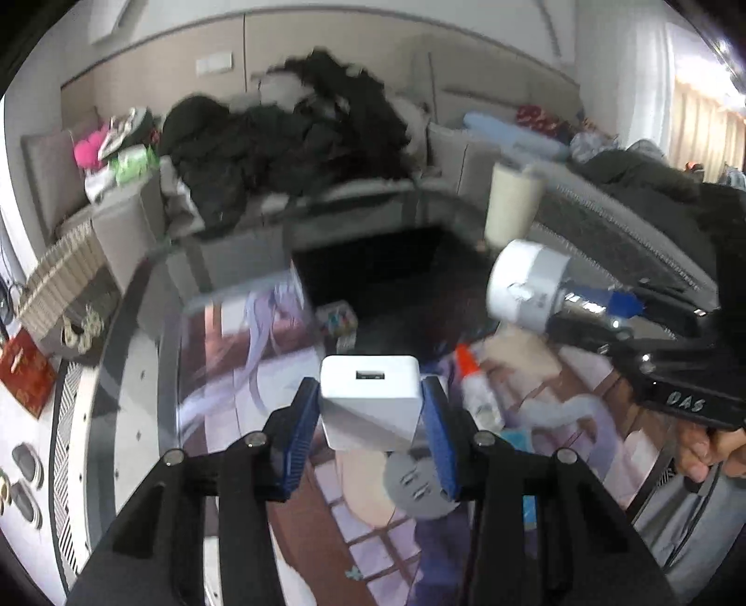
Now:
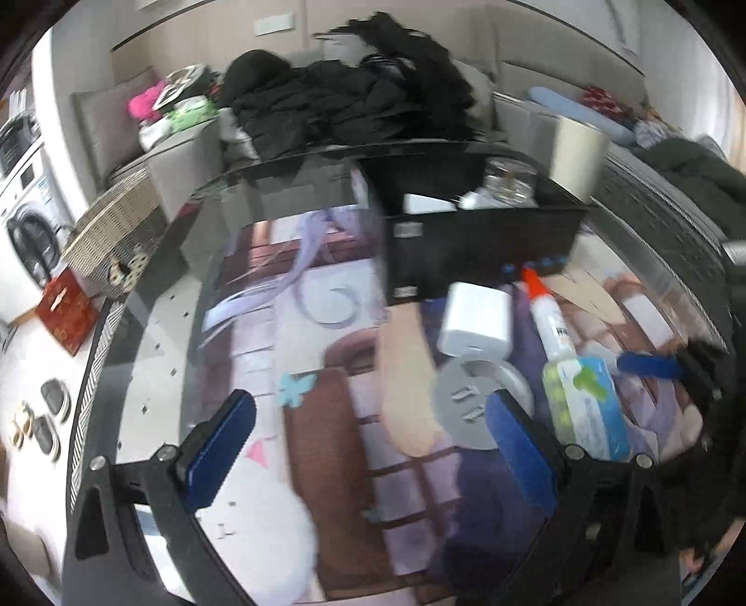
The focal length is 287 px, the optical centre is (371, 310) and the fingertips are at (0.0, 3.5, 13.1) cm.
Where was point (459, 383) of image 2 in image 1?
[405, 468]
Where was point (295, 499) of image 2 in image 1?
[291, 569]
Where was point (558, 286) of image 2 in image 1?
[492, 351]
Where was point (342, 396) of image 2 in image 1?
[310, 484]
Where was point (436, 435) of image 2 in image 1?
[392, 509]
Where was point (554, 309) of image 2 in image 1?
[482, 385]
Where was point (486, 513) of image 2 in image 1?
[443, 560]
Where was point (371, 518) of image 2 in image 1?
[354, 576]
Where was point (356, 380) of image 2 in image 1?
[319, 470]
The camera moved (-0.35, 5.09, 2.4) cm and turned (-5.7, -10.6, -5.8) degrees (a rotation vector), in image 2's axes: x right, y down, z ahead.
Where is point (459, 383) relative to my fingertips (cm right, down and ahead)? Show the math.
Same point in image 1: (405, 468)
Lens distortion: too large to triangulate
Depth by eye ≈ 14.7 cm
Right of the camera ≈ 4.8 cm
Down from the camera ≈ 4.0 cm
Offset = (right, down, depth) - fingertips = (4.8, 4.0, 14.7) - (0.0, 3.5, 13.1) = (4.8, 0.5, 1.6) cm
Between the fingers? maybe
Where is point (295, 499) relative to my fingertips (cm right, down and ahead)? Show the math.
Same point in image 1: (291, 569)
Lens distortion: too large to triangulate
Depth by eye ≈ 12.3 cm
Right of the camera ≈ -4.0 cm
Down from the camera ≈ 10.0 cm
Offset = (right, down, depth) - fingertips = (-4.0, 10.0, 12.3) - (0.0, 3.5, 13.1) = (-4.0, 6.5, -0.8) cm
Between the fingers? no
